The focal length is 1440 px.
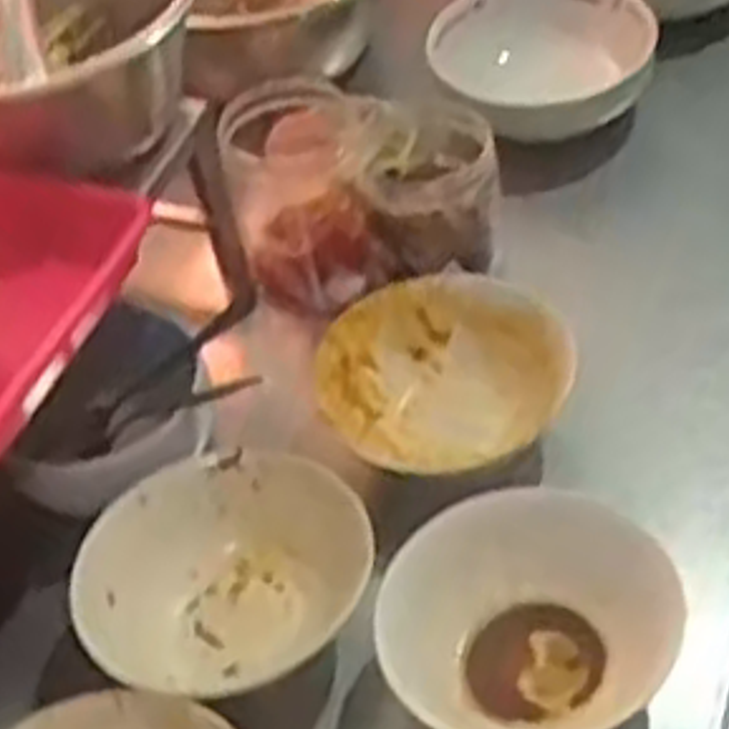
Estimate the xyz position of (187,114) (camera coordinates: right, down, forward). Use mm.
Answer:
(-111, -160, 951)

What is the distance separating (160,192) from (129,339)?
0.119 meters

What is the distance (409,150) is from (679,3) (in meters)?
0.277

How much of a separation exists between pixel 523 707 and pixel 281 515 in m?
0.180

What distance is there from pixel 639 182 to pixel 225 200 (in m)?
0.379

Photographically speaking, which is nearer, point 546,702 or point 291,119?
point 546,702

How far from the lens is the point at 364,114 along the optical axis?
39.42 inches

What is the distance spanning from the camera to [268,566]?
33.28 inches

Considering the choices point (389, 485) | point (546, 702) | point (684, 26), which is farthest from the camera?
point (684, 26)

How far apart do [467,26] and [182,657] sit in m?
0.555

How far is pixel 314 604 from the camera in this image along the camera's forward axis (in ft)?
2.654

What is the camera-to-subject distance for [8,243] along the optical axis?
2.779 ft

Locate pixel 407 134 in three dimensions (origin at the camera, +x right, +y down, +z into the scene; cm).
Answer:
(3.2, -16.6, 105.4)

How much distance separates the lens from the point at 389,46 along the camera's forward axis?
1.337 metres

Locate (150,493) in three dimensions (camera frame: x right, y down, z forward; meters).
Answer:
(-0.120, 0.073, 0.839)

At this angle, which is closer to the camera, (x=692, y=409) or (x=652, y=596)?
(x=652, y=596)

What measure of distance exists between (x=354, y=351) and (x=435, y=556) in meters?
0.180

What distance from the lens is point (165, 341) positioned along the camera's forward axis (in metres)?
0.932

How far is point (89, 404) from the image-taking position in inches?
36.54

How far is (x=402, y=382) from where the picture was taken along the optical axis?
925 millimetres

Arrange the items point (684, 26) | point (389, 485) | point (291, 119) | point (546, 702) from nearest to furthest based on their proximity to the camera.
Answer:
point (546, 702) < point (389, 485) < point (291, 119) < point (684, 26)

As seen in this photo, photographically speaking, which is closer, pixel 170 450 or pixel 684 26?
pixel 170 450

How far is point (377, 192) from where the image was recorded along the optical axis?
921mm
